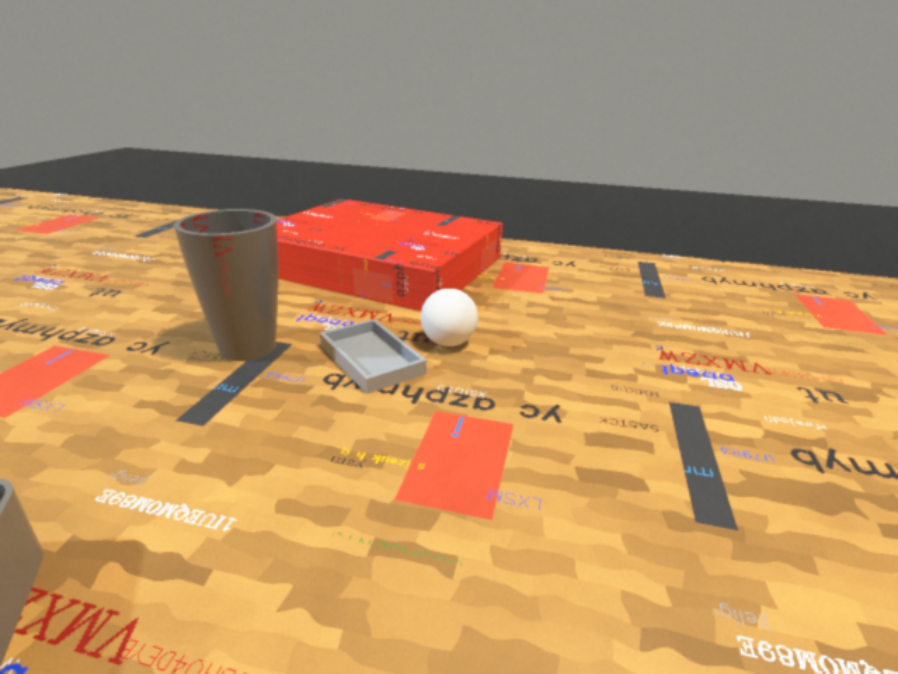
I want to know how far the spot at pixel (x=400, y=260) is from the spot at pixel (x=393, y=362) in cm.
Around 11cm
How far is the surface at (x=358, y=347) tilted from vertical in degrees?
Around 90°
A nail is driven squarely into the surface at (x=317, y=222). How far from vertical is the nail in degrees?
Around 0°
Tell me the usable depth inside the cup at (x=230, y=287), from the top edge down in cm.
Around 8cm
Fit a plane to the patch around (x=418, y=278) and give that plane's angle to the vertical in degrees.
Around 0°
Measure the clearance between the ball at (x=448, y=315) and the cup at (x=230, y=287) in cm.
Around 10cm
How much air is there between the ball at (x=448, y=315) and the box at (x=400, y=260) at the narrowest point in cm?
Around 3cm
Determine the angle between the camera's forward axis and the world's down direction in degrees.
Around 62°
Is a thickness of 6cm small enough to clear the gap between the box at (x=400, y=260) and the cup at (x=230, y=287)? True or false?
True
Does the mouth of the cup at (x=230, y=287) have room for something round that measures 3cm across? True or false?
True
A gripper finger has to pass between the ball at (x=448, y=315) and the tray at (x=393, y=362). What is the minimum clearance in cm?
Around 2cm
